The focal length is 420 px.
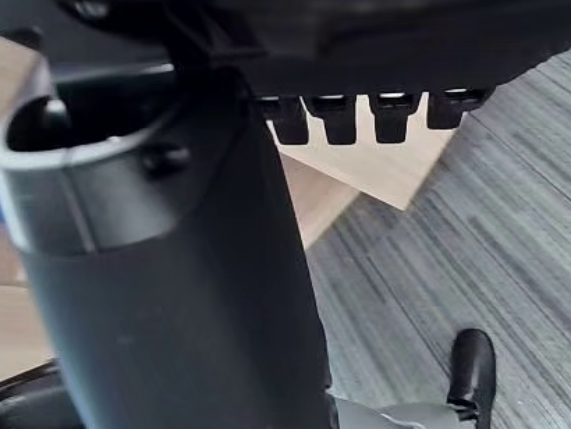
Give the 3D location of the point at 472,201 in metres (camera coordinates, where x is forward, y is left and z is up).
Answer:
(0.657, -0.308, 0.021)

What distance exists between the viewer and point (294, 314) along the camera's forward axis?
6.8cm

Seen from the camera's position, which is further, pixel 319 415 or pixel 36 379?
pixel 36 379

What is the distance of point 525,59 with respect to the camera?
6.2 cm

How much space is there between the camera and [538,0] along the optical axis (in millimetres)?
46

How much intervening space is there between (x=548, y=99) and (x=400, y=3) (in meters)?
0.702

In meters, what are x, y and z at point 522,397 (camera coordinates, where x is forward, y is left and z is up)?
(0.555, -0.330, -0.257)

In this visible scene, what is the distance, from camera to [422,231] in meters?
0.707

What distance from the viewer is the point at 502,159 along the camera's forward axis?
2.086 ft

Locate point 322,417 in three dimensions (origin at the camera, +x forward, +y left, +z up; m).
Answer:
(0.076, -0.007, -0.036)

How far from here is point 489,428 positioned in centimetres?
57.0

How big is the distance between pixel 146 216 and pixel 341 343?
77.4 centimetres

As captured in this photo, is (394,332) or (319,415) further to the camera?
(394,332)

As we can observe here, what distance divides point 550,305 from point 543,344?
0.055 m

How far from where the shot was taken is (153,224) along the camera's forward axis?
50mm

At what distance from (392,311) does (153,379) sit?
0.707m

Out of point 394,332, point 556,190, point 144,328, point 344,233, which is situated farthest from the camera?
point 344,233

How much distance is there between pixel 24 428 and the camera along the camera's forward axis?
23.9 cm

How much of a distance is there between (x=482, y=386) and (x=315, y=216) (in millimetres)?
436

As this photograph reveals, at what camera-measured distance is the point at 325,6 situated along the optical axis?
1.90 inches

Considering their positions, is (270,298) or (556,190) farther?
(556,190)

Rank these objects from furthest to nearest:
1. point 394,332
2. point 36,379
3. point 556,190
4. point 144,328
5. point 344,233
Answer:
point 344,233, point 394,332, point 556,190, point 36,379, point 144,328

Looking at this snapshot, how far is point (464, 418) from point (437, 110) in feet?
1.831
